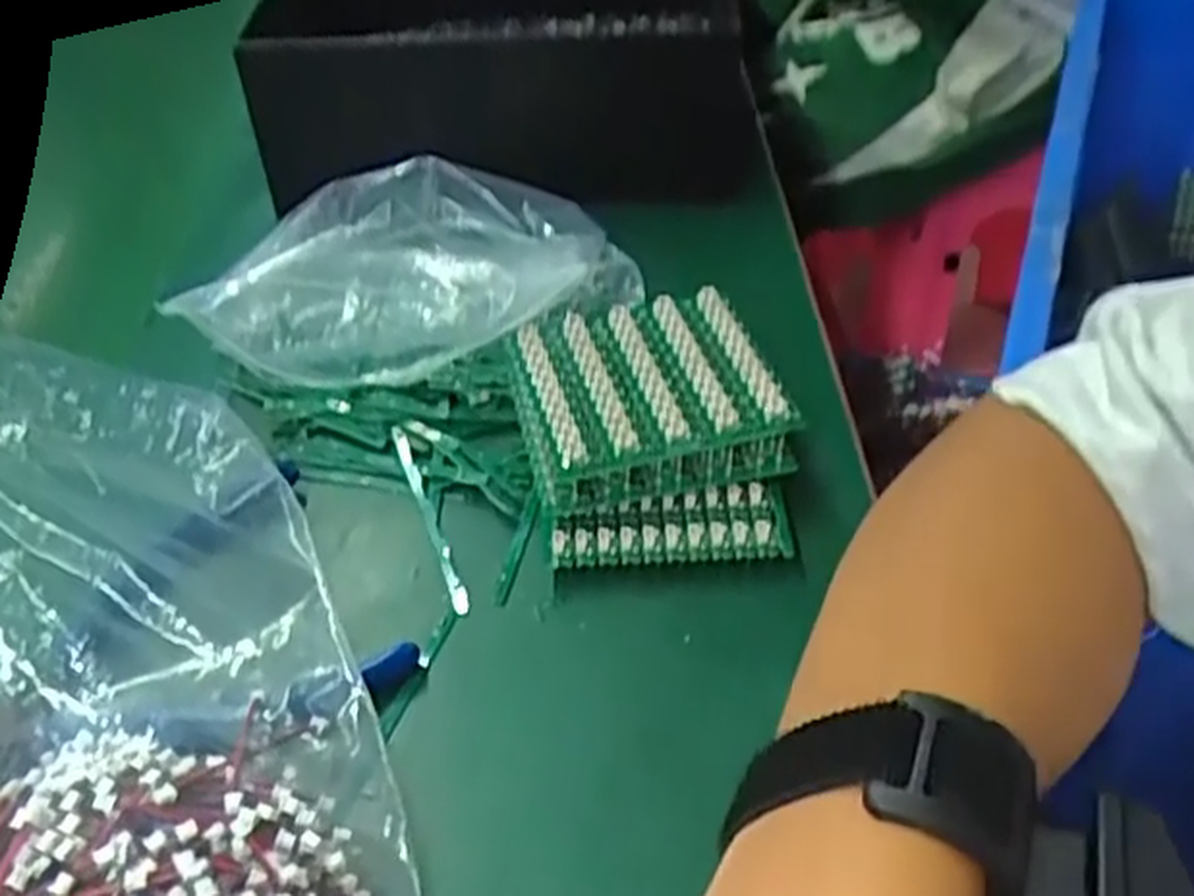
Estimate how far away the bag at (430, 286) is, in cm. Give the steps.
Opposite edges: (159, 310), (643, 286)
Physical size ≈ 19.6 cm
Size in the image = √((643 - 159)² + (310 - 286)²) = 485 px
Focal length ≈ 1080 px
Distance = focal length × physical size / size in the image = 1080 × 19.6 / 485 = 43.6 cm
